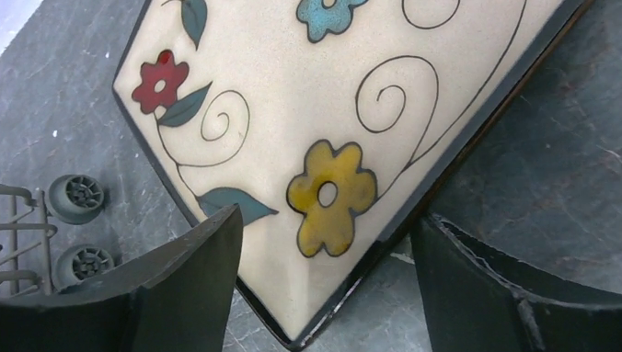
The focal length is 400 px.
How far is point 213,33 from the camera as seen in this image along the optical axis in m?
0.211

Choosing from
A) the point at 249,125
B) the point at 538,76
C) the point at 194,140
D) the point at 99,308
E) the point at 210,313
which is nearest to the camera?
the point at 99,308

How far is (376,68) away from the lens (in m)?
0.154

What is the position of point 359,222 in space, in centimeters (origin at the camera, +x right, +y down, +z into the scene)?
(1.9, 1.8, 15.4)

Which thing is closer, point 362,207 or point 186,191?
point 362,207

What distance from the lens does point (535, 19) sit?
121 millimetres

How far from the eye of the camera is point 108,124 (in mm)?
302

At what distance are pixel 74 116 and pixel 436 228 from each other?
1.076 ft

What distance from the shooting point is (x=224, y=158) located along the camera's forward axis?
0.199m

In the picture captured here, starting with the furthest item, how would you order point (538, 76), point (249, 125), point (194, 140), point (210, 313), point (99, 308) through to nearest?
point (194, 140)
point (249, 125)
point (538, 76)
point (210, 313)
point (99, 308)

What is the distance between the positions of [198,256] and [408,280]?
0.086m

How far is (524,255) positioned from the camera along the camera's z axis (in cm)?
12.9

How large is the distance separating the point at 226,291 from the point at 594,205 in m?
0.118

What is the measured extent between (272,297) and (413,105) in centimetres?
10.0

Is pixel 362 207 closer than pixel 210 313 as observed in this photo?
No

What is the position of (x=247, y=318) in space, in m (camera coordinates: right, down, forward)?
(-0.031, 0.071, 0.202)

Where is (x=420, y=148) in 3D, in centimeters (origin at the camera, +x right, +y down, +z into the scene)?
(3.9, -1.0, 14.1)

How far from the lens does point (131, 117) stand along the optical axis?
0.249m

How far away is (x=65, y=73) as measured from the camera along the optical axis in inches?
13.99

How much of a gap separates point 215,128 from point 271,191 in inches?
1.99

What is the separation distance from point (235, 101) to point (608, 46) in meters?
0.154

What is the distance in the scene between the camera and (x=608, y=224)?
11.6 centimetres

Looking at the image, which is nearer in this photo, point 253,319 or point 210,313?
point 210,313
